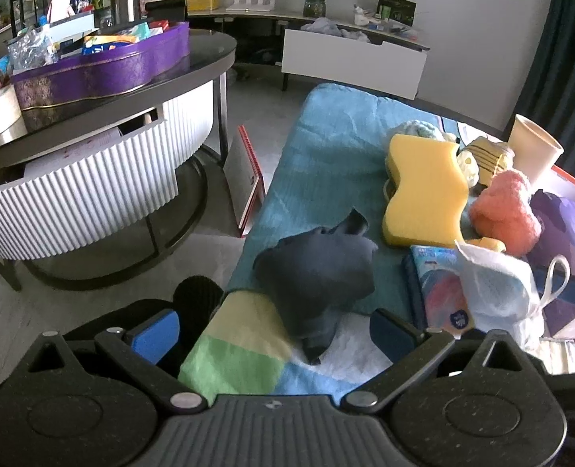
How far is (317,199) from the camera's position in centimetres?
26.1

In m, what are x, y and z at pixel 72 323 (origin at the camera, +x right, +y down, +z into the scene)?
(-0.471, 0.194, 0.502)

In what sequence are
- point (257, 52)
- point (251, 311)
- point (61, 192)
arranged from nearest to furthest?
point (251, 311) < point (61, 192) < point (257, 52)

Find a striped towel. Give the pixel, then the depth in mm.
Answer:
(237, 350), 161 mm

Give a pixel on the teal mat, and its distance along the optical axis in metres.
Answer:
(316, 151), 0.317 metres

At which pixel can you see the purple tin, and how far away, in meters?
[101,72], 0.247 meters

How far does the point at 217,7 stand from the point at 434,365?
1.644 metres

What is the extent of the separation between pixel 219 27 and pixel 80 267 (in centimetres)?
115.4

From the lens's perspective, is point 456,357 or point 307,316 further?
point 307,316

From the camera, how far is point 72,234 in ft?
1.118

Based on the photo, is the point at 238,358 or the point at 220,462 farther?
the point at 238,358

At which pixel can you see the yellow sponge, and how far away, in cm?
(424, 187), 21.4 cm

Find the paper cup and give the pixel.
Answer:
[535,149]

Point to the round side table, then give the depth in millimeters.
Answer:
(125, 108), 294 millimeters

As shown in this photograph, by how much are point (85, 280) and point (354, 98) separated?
2.160ft

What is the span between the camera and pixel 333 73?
1077mm

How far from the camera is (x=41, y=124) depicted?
0.784ft

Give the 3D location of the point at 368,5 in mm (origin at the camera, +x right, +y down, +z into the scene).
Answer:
(416, -1133, 1101)

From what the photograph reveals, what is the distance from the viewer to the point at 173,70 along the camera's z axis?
0.347m

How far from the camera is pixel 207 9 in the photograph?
3.606ft

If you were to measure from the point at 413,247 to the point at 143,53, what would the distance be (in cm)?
34.9

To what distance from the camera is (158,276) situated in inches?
23.89

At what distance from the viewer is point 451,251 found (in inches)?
7.52
